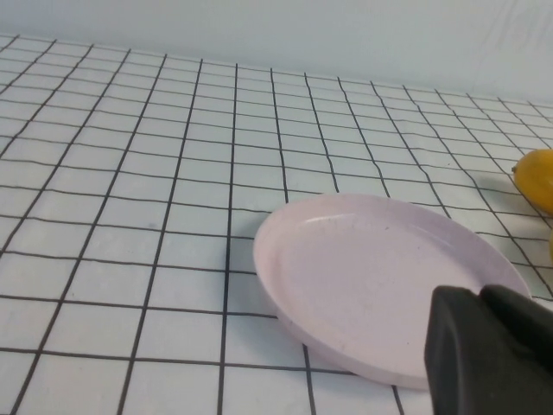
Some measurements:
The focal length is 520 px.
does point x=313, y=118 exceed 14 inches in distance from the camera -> Yes
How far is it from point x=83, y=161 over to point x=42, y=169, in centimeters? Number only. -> 3.4
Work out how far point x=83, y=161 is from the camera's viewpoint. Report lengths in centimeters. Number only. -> 45.2
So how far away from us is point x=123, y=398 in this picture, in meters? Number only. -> 0.265
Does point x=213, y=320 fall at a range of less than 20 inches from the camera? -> Yes
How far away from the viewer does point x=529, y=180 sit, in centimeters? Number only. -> 48.3
